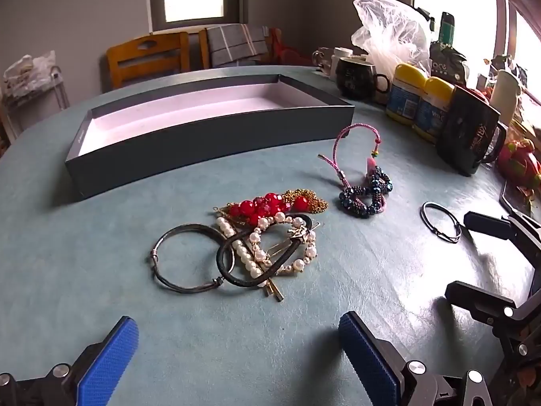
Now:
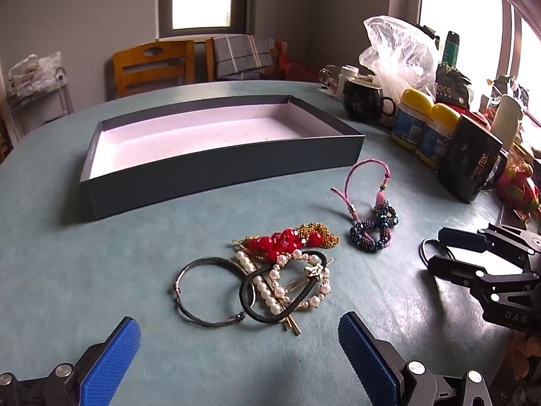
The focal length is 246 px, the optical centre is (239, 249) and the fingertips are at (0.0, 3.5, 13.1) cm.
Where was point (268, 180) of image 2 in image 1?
[255, 152]
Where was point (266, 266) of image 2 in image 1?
[247, 230]
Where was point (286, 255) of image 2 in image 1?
[268, 218]
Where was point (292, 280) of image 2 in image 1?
[275, 244]
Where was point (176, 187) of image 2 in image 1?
[161, 162]
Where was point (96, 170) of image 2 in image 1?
[82, 152]
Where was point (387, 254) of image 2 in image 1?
[381, 219]
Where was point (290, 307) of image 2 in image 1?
[270, 270]
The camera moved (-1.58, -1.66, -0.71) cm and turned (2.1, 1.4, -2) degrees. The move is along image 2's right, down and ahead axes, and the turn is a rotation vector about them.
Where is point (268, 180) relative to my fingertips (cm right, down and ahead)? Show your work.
Match in image 1: (255, 152)
Lens distortion: too large to triangulate
Depth ≈ 23.3 cm
Right of the camera ≈ 2.9 cm
Down from the camera ≈ -6.8 cm
From the fingertips = (right, down, depth) - fingertips = (2.9, -6.8, 23.3) - (0.0, 3.5, 13.1) = (2.9, -10.3, 10.2) cm
Between the fingers? no
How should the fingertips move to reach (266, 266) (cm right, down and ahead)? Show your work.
Match in image 1: (247, 230)
Lens distortion: small
With the camera's turn undone = (247, 230) rotated by (-2.1, -1.4, 2) degrees = (241, 239)
Shift in y = 239 - 266 = -27 px
Pixels from centre = 239 - 249 = -10 px
Depth = (focal length * move down - pixels from centre * move ahead) / shift = (246 * (-1.66) - (-10) * (-0.71)) / (-27) = (-408.36 - 7.1) / (-27) = -415.46 / (-27) = 15.4 cm
Right of the camera = (x - centre x) * depth / focal length = (266 - 239) * 15.4 / 246 = 1.7 cm
Down from the camera = (y - centre y) * depth / focal length = (266 - 249) * 15.4 / 246 = 1.1 cm
From the fingertips = (right, down, depth) - fingertips = (1.7, 1.1, 15.4) - (0.0, 3.5, 13.1) = (1.7, -2.4, 2.3) cm
Between the fingers? no
